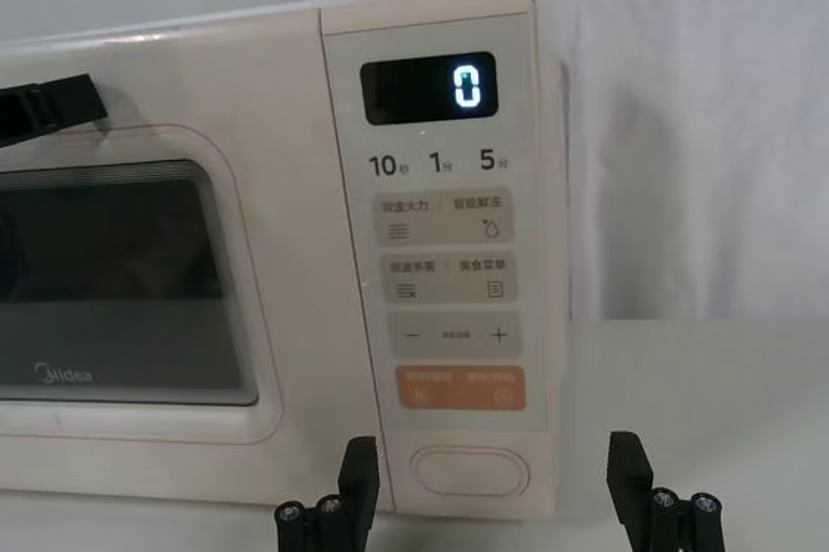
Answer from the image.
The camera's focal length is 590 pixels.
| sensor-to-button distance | 276mm |
